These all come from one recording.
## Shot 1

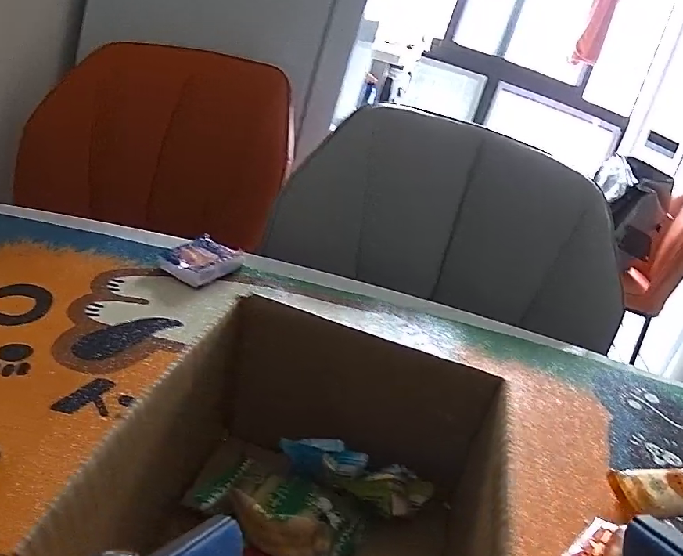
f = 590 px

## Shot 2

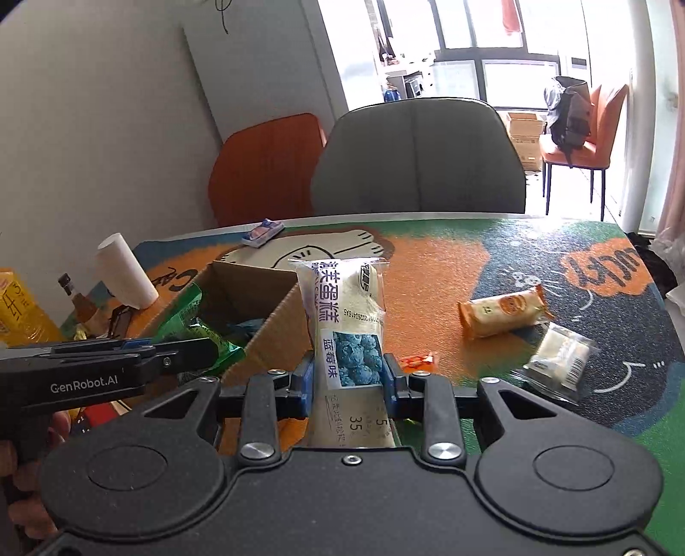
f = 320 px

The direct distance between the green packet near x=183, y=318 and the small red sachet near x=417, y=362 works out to 200 mm.
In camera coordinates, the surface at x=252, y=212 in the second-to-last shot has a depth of 889 mm.
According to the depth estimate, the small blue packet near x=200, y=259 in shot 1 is 536 mm from the camera.
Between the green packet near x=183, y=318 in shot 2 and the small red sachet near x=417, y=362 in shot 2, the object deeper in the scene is the small red sachet.
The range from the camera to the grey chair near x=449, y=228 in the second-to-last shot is 785 mm.
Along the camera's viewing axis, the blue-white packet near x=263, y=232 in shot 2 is 585 mm out.
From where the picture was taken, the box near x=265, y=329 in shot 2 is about 245 mm away.
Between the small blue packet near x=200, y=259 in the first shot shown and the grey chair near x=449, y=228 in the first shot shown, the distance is 374 mm.
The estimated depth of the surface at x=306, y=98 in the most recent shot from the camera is 880 mm.
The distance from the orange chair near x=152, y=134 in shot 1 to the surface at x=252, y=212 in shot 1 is 225 mm.
